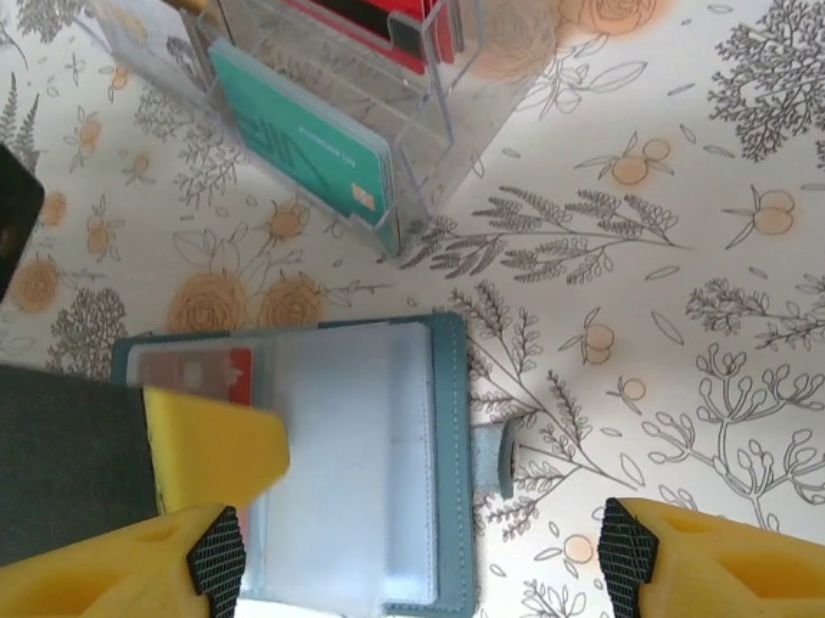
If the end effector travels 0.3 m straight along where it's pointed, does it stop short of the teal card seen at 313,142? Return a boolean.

false

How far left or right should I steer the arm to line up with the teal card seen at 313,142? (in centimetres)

3.5 cm left

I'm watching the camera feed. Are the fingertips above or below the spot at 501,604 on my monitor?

above

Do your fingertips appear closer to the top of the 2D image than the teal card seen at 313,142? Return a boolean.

false

